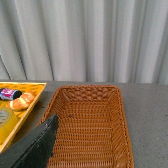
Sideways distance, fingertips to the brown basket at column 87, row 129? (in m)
left 0.052m
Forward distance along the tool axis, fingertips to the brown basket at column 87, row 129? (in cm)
roughly 23.0cm
